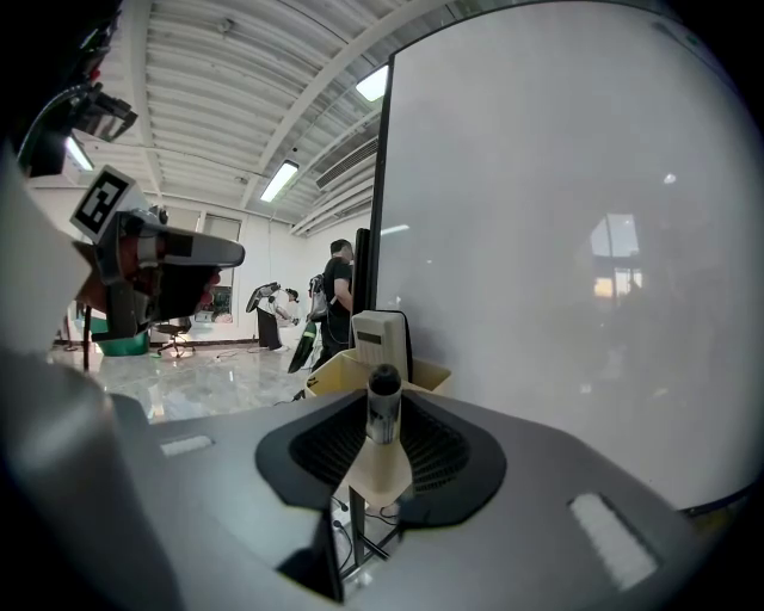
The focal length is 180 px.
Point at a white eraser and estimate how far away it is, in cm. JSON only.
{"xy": [379, 339], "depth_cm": 16.1}
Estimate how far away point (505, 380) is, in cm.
14.6
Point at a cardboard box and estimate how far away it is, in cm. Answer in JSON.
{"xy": [340, 376], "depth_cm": 20.7}
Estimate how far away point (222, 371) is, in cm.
227.8
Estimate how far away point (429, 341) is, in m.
0.20
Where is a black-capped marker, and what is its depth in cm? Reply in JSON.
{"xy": [382, 402], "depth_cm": 9.2}
